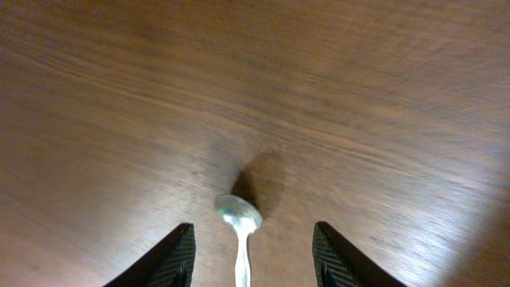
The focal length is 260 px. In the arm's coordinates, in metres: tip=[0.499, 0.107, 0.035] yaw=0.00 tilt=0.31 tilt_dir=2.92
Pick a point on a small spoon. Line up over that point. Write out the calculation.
Small spoon: pixel (237, 212)
Where the gripper would land: (280, 176)
Error right in the picture ≈ -0.021 m
Error up in the picture ≈ -0.022 m
Picture right, in the arm's axes = (cos(yaw), sin(yaw)) = (cos(0.00), sin(0.00)) = (1.000, 0.000)
Picture up, in the arm's axes = (-sin(yaw), cos(yaw)) = (0.000, 1.000)
Move = error right × picture right + error up × picture up = -0.021 × (1.000, 0.000) + (-0.022) × (0.000, 1.000) = (-0.021, -0.022) m
Target = tip + move = (0.499, 0.107) + (-0.021, -0.022) = (0.478, 0.085) m
Length of the move = √((-0.021)² + (-0.022)²) = 0.030 m
Lined up to begin with (within 0.02 m)? 0.030 ≥ 0.02, so no
